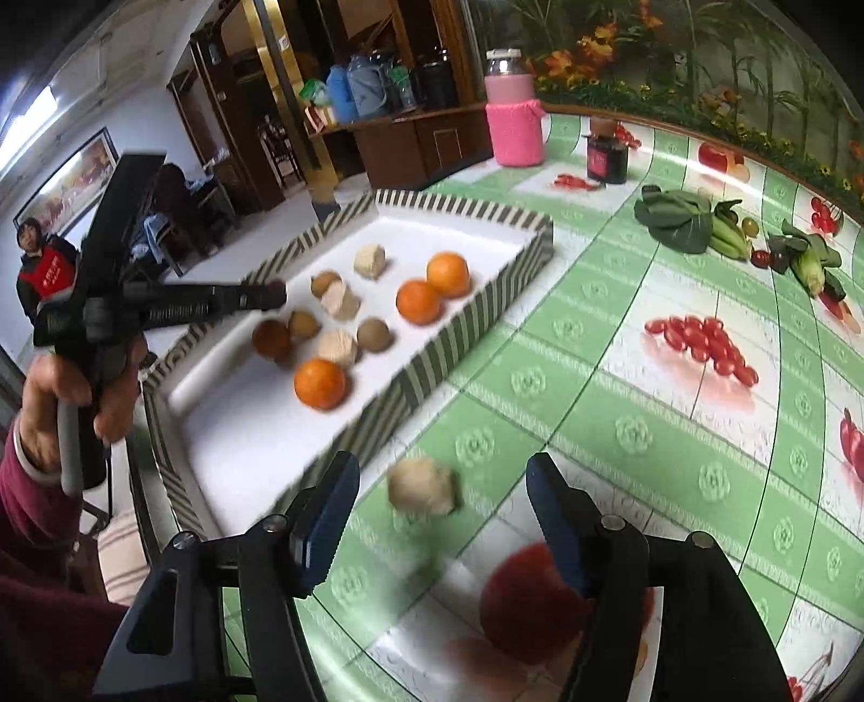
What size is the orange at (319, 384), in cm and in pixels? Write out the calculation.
Actual size ~ 3.0 cm
Edge pixels: (312, 407), (328, 360)
Size in the image = sqrt((328 - 312)**2 + (407 - 360)**2) = 50 px
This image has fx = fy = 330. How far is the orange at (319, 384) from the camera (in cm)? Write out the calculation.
Distance = focal length * actual size / size in the image = 330 * 3.0 / 50 = 19.8 cm
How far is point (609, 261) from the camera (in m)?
0.24
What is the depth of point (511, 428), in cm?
17.3
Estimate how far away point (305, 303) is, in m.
0.28
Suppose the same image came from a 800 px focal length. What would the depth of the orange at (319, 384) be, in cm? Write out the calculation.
Distance = focal length * actual size / size in the image = 800 * 3.0 / 50 = 48.0 cm
